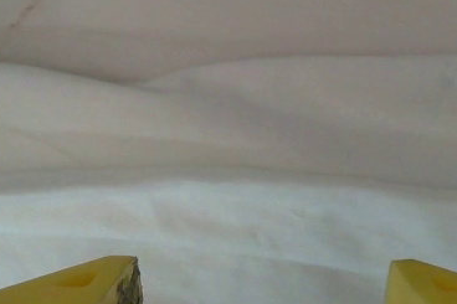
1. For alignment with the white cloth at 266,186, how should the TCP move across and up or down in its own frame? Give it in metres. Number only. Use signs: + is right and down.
0.001, 0.027
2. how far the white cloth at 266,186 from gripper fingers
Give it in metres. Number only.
0.074
